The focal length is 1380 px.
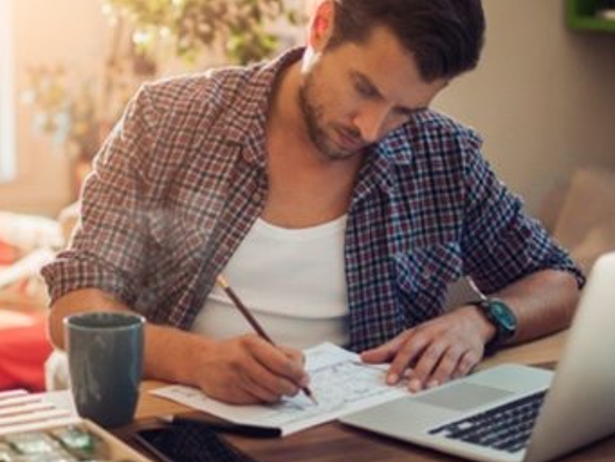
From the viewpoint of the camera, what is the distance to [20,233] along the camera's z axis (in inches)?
196

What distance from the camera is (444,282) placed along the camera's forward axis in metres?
2.09

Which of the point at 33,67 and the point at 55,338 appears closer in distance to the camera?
the point at 55,338

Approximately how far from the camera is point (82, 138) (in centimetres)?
601

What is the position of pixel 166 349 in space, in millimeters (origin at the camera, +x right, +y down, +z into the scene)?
(-165, 138, 1619)

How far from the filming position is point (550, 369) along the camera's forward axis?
1.71m

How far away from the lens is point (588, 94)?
12.4 ft

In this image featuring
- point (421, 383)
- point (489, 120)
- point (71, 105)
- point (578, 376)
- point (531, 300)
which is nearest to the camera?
point (578, 376)

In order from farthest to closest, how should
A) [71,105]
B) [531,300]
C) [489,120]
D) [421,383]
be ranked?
[71,105] > [489,120] > [531,300] > [421,383]

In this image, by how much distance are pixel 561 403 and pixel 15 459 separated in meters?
0.51

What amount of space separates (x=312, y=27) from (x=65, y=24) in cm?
461

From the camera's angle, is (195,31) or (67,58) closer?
(195,31)

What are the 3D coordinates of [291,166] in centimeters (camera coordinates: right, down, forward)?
(-2, -9, 202)

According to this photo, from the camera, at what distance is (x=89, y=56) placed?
633 cm

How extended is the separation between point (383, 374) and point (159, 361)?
0.26 meters

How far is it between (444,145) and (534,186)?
1744 millimetres

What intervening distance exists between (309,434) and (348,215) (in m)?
0.61

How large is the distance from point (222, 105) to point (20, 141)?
14.7 ft

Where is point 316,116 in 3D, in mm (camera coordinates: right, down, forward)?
(12, -159, 1906)

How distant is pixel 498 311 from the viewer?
1817 millimetres

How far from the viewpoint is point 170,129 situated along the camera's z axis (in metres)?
2.01

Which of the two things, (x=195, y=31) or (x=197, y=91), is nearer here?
(x=197, y=91)

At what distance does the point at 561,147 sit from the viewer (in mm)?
3800
